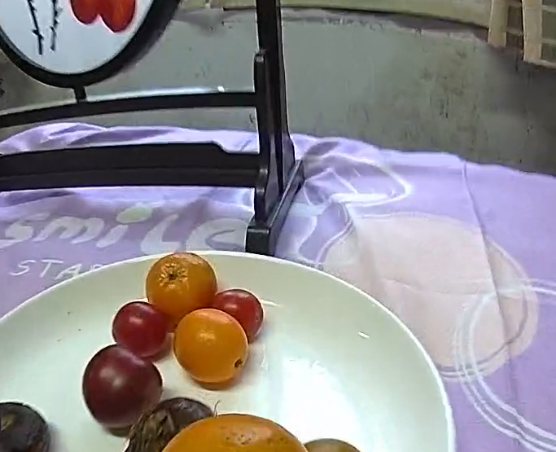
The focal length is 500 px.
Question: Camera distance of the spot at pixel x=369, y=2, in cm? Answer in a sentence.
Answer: The spot at pixel x=369, y=2 lies at roughly 90.4cm from the camera.

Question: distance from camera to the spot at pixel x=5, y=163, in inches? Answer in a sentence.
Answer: In this image, the depth of the spot at pixel x=5, y=163 is roughly 18.4in.

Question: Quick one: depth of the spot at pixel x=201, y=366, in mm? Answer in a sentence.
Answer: The distance between the lens and the spot at pixel x=201, y=366 is 241mm.

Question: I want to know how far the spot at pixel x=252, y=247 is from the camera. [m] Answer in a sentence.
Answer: The depth of the spot at pixel x=252, y=247 is 0.367m.

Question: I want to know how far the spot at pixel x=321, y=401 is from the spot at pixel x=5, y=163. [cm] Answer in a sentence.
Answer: The vector from the spot at pixel x=321, y=401 to the spot at pixel x=5, y=163 has a length of 41.2cm.

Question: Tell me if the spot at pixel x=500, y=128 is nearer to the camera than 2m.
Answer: Yes.

